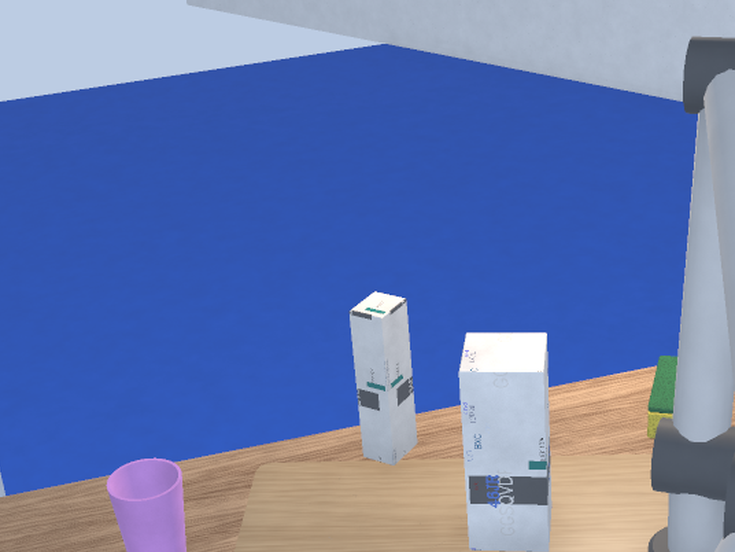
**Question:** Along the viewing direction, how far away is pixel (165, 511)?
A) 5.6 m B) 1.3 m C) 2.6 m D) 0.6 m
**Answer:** B

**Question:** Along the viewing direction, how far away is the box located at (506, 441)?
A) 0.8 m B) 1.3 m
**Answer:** B

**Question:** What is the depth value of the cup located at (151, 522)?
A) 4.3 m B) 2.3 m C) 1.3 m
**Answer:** C

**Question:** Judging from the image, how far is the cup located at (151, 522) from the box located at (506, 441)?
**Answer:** 0.3 m

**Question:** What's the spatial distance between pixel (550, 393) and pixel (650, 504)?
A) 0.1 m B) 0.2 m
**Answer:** B

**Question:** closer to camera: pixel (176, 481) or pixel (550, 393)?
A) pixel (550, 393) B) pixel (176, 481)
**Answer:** B

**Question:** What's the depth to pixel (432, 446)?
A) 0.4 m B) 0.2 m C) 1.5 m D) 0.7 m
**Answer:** C

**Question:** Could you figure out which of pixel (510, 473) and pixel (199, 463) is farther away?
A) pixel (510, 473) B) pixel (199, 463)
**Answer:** B

